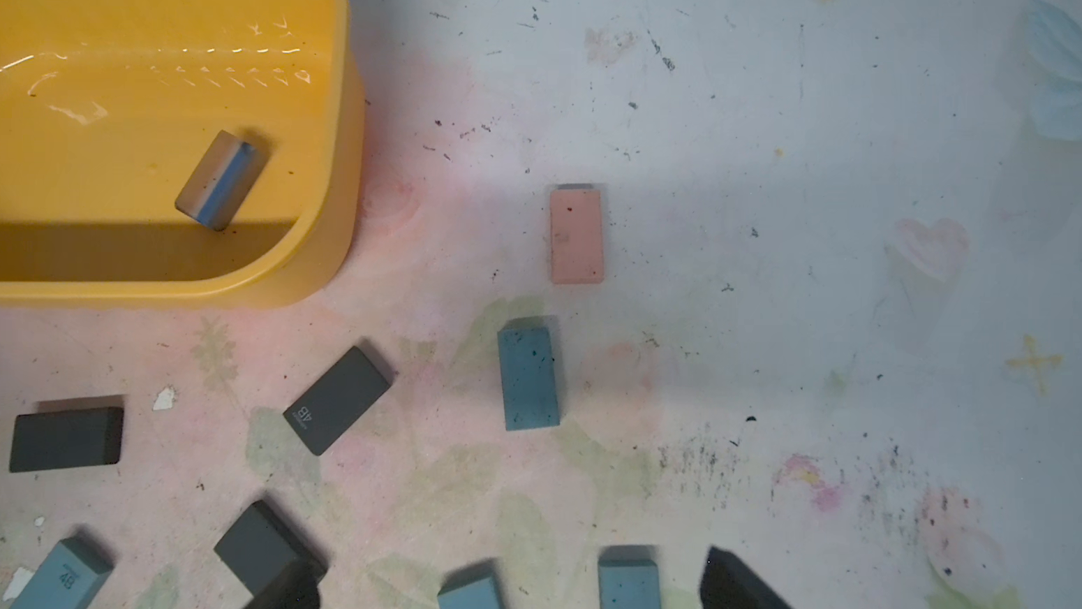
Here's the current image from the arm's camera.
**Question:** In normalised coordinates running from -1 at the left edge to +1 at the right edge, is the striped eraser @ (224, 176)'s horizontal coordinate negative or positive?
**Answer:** Negative

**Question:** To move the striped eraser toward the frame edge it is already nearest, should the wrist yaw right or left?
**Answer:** Right

